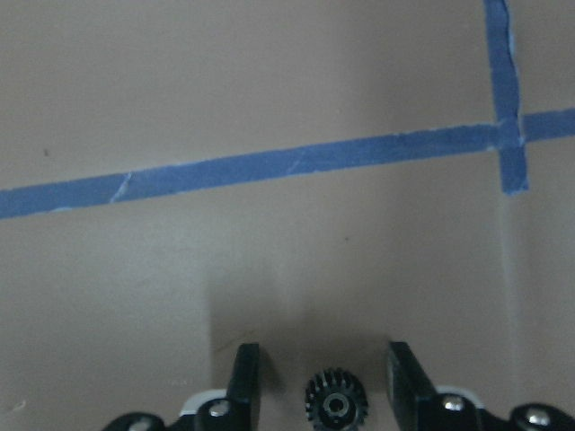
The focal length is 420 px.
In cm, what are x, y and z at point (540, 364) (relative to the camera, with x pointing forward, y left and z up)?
(15.5, -9.4, -5.5)

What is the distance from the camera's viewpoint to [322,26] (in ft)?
0.476

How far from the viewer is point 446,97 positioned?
0.485 feet

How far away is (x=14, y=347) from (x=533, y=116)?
205 millimetres

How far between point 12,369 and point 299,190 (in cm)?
12.3

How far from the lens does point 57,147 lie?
146 mm

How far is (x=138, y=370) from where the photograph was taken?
0.152 metres

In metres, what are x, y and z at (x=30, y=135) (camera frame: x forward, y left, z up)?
(0.145, 0.091, 0.029)

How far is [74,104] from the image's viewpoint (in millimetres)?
145

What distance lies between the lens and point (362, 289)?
0.152m

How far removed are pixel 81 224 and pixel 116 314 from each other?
3.5 cm

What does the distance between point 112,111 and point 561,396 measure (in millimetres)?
195

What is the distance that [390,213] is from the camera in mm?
150

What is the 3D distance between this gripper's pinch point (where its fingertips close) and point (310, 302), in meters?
0.028

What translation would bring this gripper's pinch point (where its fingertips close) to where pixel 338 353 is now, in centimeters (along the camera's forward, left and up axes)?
(-0.7, -0.5, 0.7)

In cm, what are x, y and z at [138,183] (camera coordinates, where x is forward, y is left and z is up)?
(14.7, 5.3, 1.2)

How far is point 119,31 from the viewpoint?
144 mm

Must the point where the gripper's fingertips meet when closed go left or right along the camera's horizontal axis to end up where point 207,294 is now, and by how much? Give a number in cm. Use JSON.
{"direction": "left", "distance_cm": 4.2}

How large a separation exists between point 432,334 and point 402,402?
0.031 metres

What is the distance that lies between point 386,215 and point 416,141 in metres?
0.029

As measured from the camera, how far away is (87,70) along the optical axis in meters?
0.144
